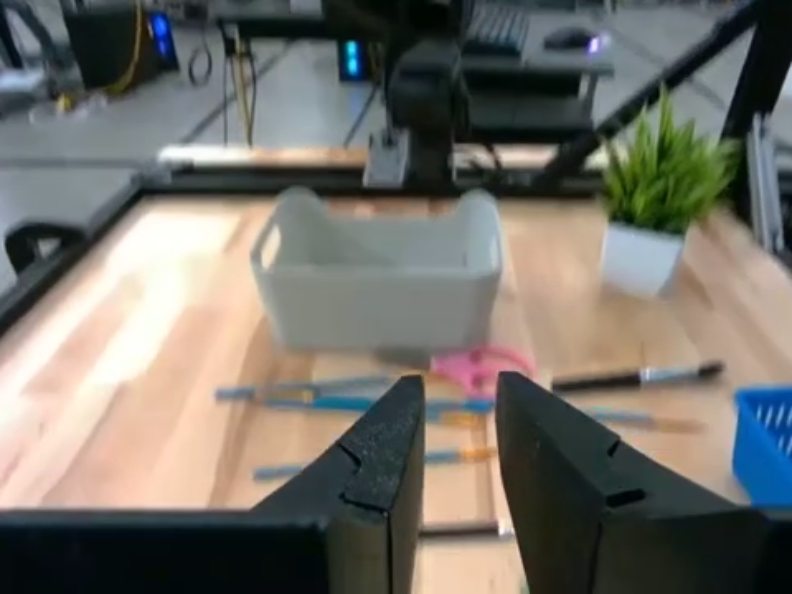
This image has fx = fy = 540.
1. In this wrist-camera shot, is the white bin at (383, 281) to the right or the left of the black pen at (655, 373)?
left
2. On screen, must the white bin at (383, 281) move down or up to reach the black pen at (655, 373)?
down
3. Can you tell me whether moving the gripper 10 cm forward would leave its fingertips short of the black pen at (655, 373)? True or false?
true
